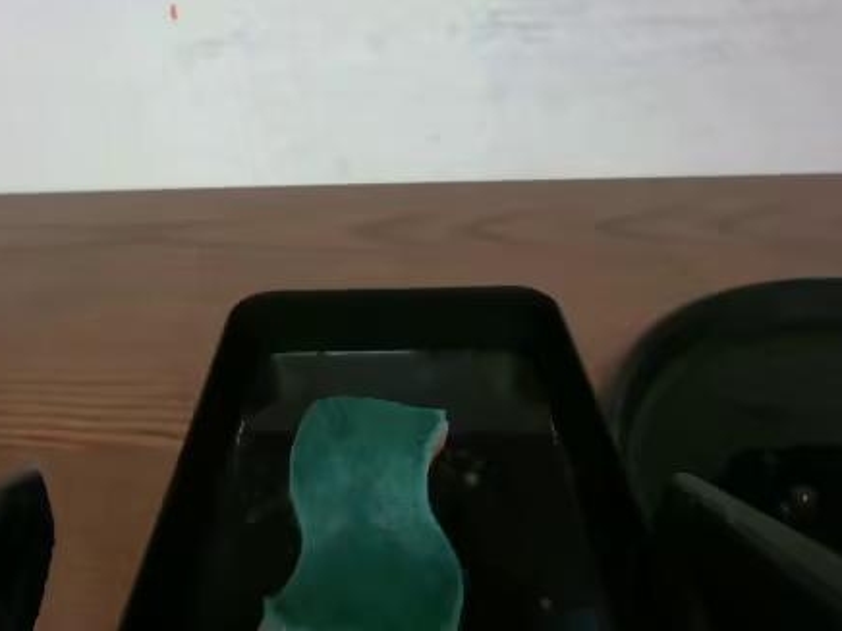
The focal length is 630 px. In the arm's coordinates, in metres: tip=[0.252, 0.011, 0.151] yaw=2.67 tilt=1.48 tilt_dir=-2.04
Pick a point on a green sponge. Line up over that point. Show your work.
Green sponge: at (375, 581)
Where the gripper would land: below the picture
Gap right in the picture ≈ 0.004 m
Gap up in the picture ≈ 0.074 m
Picture right, in the arm's axes = (cos(yaw), sin(yaw)) = (cos(2.67), sin(2.67)) = (-0.891, 0.454)
Picture up, in the arm's axes = (-sin(yaw), cos(yaw)) = (-0.454, -0.891)
Move = gap right × picture right + gap up × picture up = 0.004 × (-0.891, 0.454) + 0.074 × (-0.454, -0.891) = (-0.037, -0.064) m
New position = tip + move = (0.252, 0.011) + (-0.037, -0.064) = (0.215, -0.053) m
Distance to move = √((-0.037)² + (-0.064)²) = 0.074 m
Lined up before the move (within 0.02 m)? 0.074 ≥ 0.02, so no
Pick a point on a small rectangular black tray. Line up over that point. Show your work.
Small rectangular black tray: at (460, 350)
Where the gripper would land: below the picture
Gap right in the picture ≈ 0.060 m
Gap up in the picture ≈ 0.239 m
Picture right, in the arm's axes = (cos(yaw), sin(yaw)) = (cos(2.67), sin(2.67)) = (-0.891, 0.454)
Picture up, in the arm's axes = (-sin(yaw), cos(yaw)) = (-0.454, -0.891)
Move = gap right × picture right + gap up × picture up = 0.060 × (-0.891, 0.454) + 0.239 × (-0.454, -0.891) = (-0.162, -0.186) m
New position = tip + move = (0.252, 0.011) + (-0.162, -0.186) = (0.090, -0.175) m
Distance to move = √((-0.162)² + (-0.186)²) = 0.247 m
Lined up before the move (within 0.02 m)? 0.247 ≥ 0.02, so no
